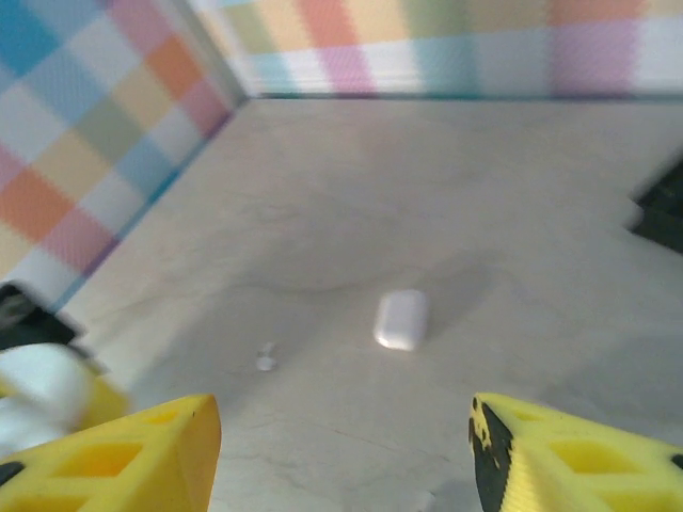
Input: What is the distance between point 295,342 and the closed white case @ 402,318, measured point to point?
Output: 12.5 centimeters
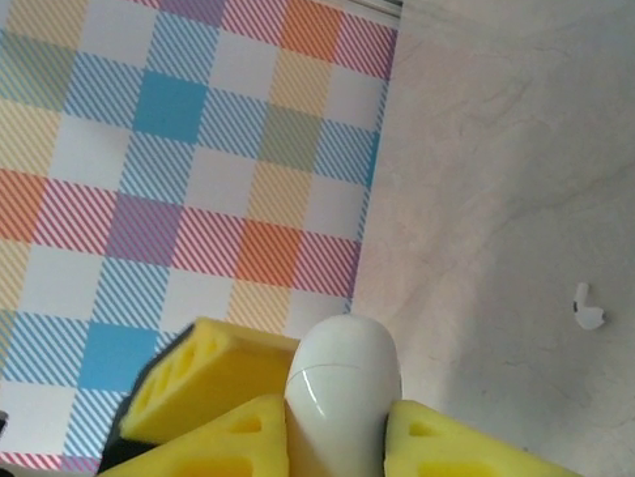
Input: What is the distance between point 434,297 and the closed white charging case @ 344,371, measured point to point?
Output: 44.2 centimeters
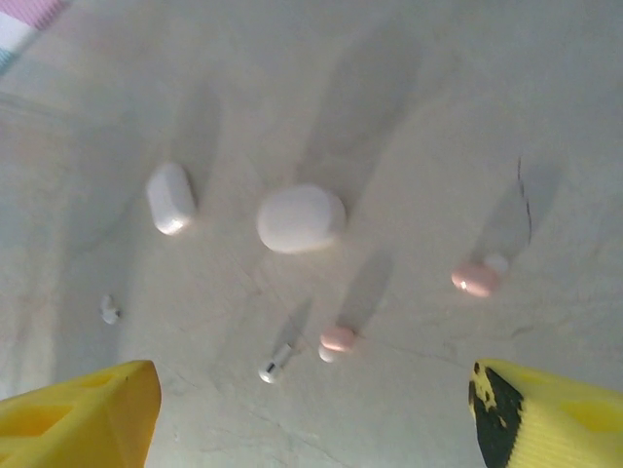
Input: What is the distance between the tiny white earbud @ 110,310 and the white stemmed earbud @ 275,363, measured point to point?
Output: 22.2 centimeters
